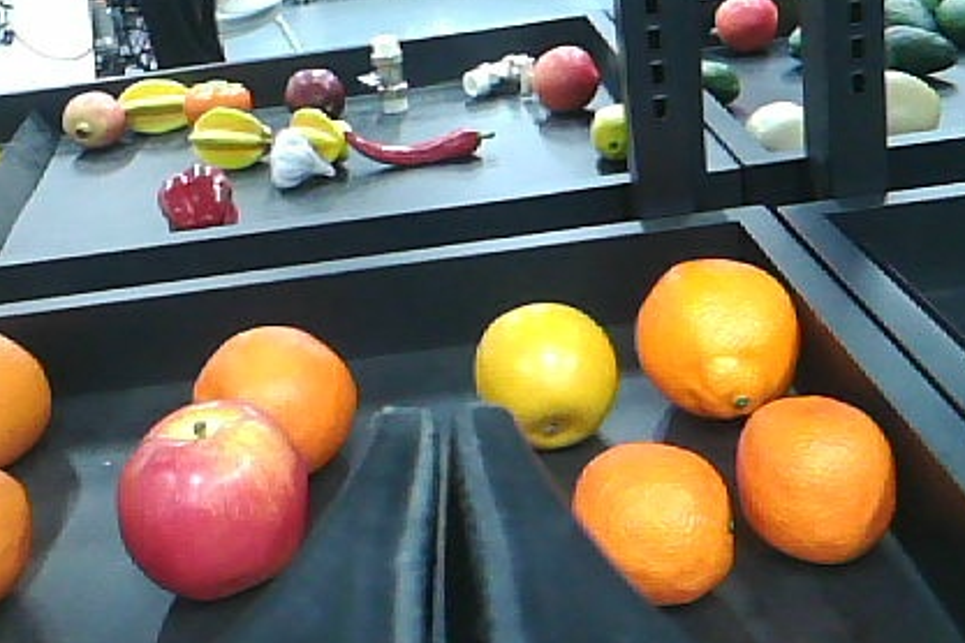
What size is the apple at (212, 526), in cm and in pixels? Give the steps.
True size ~ 9.9 cm
Edges: (212, 401), (212, 597)
Apparent size = 597 - 401 = 196 px
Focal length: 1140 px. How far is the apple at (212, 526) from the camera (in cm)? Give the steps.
Depth = focal length * true size / apparent size = 1140 * 9.9 / 196 = 57.6 cm
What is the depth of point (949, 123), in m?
1.181
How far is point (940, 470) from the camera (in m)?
0.508
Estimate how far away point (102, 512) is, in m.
0.686
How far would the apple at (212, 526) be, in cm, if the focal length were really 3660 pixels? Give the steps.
Depth = focal length * true size / apparent size = 3660 * 9.9 / 196 = 184.9 cm
